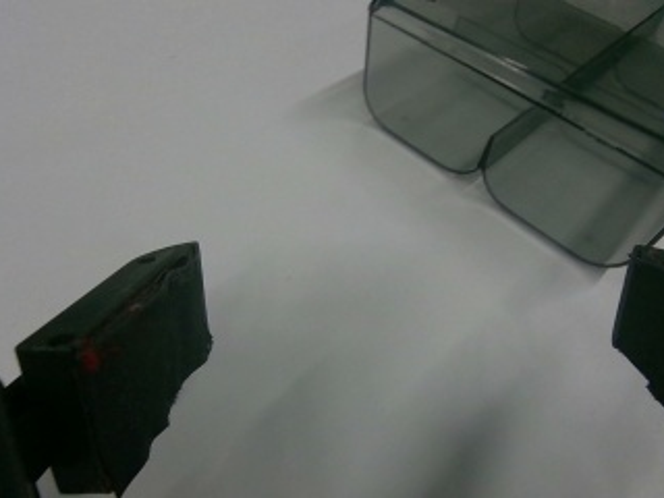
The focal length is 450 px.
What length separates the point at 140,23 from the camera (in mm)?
233

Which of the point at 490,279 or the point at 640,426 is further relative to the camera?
the point at 490,279

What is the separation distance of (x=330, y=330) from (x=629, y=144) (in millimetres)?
99

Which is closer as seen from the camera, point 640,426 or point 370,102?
point 640,426

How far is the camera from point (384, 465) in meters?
0.112

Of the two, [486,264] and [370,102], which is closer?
[486,264]

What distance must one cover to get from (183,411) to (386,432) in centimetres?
5.3

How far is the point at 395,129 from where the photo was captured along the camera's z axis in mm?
184

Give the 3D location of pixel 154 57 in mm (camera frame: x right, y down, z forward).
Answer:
(-82, -89, 215)

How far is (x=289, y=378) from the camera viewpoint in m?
0.125

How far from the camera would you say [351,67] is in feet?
0.716

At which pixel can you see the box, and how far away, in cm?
[573,115], 12.4 cm

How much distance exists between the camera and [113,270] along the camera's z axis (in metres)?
0.145

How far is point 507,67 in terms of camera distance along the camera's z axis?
0.438 ft

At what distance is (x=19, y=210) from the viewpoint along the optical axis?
0.517 feet

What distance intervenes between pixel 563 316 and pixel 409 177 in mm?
75

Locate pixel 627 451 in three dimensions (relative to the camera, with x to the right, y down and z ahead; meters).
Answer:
(0.080, 0.055, 0.115)

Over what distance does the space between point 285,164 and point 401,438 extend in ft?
0.352
